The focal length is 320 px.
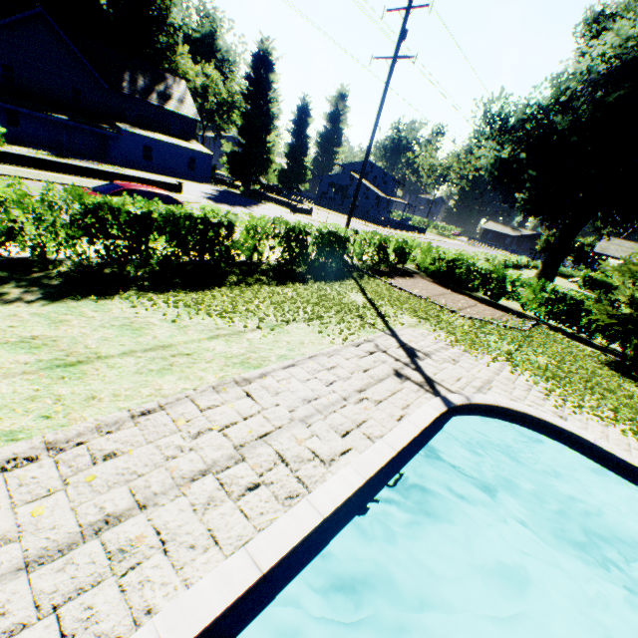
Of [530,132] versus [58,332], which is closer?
[58,332]

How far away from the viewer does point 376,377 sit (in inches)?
260

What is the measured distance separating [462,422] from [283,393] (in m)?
4.13

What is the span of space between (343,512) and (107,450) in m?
2.95

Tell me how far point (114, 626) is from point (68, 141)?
146 ft

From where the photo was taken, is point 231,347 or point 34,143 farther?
point 34,143

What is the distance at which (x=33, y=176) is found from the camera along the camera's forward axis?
15875 mm

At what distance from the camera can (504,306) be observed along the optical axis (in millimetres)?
16906

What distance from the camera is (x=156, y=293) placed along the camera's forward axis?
295 inches

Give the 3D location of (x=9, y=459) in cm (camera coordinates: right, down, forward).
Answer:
(-312, 141, 322)

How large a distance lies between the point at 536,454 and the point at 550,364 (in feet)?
14.1

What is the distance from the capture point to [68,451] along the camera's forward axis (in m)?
3.45

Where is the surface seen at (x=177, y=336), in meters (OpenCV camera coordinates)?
(-2.70, 0.33, 6.11)

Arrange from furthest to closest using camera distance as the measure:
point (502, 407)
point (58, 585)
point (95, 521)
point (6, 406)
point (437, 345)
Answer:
point (437, 345), point (502, 407), point (6, 406), point (95, 521), point (58, 585)

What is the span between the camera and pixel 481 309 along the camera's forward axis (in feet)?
48.8

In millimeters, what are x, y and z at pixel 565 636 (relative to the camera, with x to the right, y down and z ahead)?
(4405, 5669, 5695)

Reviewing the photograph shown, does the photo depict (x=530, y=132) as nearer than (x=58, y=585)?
No

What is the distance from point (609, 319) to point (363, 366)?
10977 mm

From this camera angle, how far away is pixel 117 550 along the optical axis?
2746 mm

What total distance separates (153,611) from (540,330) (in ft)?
52.2

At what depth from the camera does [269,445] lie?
4238mm

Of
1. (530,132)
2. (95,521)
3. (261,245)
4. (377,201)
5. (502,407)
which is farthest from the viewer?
(377,201)

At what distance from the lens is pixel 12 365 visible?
4.37 meters
